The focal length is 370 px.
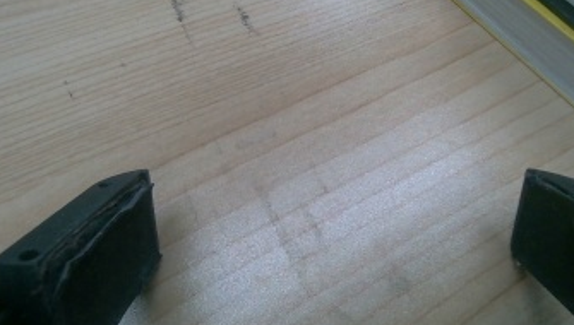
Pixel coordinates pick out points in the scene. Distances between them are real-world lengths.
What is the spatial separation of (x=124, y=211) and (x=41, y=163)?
5.6cm

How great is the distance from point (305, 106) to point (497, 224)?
6.4 centimetres

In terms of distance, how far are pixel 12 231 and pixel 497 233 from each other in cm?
13.1

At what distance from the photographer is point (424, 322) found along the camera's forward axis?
89mm

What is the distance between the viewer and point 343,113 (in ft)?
0.377

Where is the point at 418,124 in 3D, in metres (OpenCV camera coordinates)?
(0.040, -0.012, 0.113)

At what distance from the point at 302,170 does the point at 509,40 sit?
8.4 cm

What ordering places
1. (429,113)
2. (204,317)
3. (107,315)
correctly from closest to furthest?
(107,315) < (204,317) < (429,113)

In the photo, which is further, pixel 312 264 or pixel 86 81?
pixel 86 81

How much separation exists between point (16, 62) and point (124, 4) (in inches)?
1.65

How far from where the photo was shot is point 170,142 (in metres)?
0.112

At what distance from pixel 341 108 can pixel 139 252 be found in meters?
0.071

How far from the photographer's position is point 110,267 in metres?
0.069

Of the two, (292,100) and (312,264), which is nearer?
(312,264)

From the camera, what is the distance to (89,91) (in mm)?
121

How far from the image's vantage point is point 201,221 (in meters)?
0.101

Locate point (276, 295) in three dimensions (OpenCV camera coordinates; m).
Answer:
(-0.003, 0.033, 0.092)

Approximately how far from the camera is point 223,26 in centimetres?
13.2

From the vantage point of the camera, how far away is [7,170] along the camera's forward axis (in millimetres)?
109

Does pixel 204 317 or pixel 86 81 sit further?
pixel 86 81

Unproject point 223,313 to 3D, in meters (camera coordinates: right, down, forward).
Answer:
(-0.015, 0.037, 0.091)

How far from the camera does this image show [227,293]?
9.3cm

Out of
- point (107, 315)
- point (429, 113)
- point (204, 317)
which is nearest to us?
point (107, 315)
